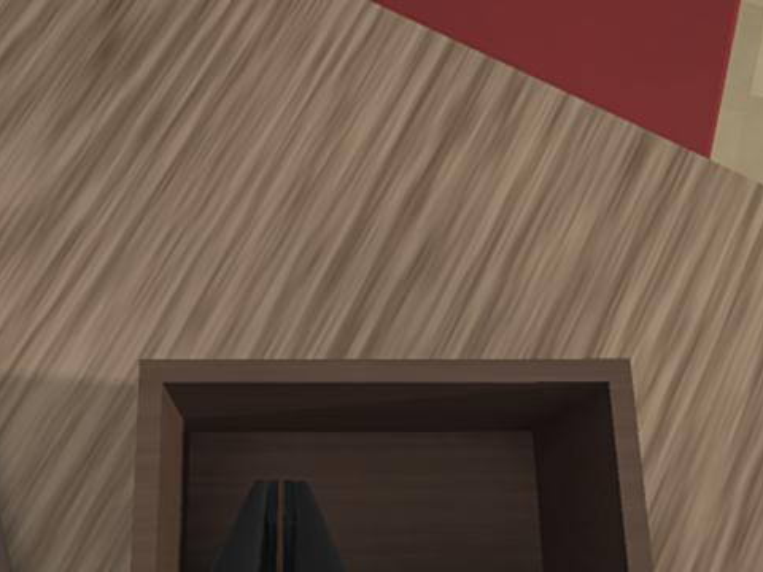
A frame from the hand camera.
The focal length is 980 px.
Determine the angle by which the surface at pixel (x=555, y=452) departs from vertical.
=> Approximately 0°.
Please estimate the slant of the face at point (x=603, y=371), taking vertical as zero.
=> Approximately 90°.
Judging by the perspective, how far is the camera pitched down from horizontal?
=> Approximately 72°.
